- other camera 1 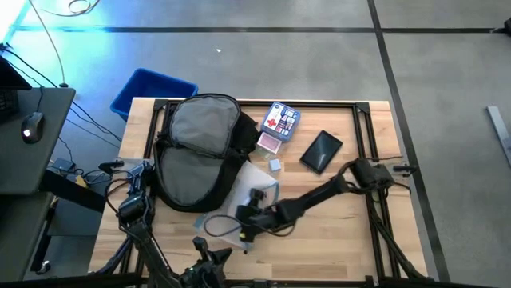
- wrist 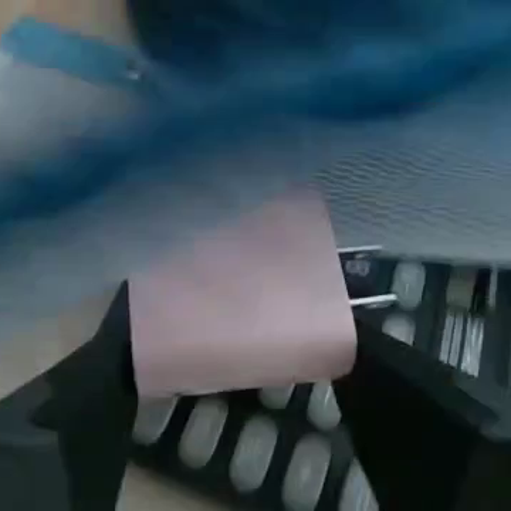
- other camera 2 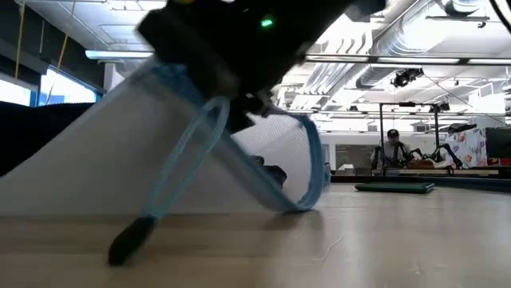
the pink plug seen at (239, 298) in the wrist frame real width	0.05 m.
